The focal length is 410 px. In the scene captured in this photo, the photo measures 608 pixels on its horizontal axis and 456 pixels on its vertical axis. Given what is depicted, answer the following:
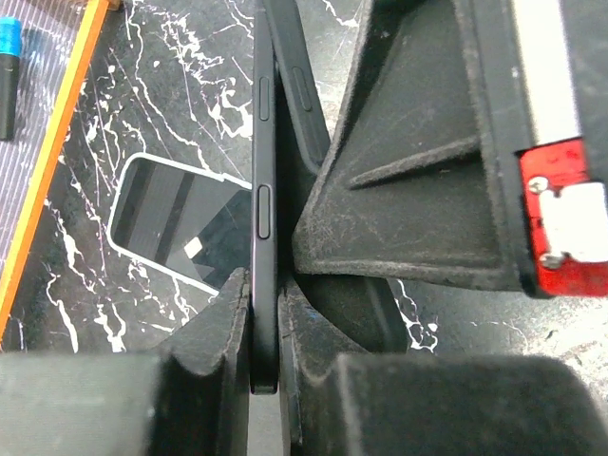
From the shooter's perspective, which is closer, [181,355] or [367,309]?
[181,355]

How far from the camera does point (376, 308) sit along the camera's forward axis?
5.53 inches

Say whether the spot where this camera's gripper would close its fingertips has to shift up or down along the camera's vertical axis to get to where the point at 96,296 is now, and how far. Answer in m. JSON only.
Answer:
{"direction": "down", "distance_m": 0.037}

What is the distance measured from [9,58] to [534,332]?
17.13 inches

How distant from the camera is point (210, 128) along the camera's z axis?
11.35 inches

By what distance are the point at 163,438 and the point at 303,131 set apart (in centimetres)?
10.6

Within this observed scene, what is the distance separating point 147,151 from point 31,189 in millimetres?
111

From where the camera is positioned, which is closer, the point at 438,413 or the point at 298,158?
the point at 438,413

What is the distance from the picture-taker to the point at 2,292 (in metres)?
0.326

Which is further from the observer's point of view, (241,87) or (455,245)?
(241,87)

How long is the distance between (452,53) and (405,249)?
0.135 feet

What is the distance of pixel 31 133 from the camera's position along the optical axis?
0.339 metres

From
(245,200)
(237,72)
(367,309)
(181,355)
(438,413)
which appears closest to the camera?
(438,413)

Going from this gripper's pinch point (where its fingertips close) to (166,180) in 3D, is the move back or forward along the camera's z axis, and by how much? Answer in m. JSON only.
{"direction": "forward", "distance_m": 0.136}

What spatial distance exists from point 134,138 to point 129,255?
0.094 metres

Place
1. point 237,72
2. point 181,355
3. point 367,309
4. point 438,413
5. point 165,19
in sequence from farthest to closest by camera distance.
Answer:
point 165,19 → point 237,72 → point 367,309 → point 181,355 → point 438,413

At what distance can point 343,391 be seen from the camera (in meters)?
0.037

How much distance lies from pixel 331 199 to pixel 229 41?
0.221 m

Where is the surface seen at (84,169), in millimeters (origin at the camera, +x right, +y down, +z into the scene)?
(-186, -50, 333)

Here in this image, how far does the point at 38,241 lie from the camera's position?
1.142 ft

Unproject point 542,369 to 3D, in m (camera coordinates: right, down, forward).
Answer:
(0.019, 0.012, 0.035)

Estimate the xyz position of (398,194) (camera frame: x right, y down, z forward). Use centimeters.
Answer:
(2.1, -0.8, 9.5)

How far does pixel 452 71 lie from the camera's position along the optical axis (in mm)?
80

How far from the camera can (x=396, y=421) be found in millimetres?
31

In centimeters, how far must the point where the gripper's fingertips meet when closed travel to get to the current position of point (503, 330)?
13.7

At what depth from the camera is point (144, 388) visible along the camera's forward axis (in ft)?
0.113

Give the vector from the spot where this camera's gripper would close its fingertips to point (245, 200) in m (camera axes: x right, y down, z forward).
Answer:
(-0.023, -0.036, 0.113)
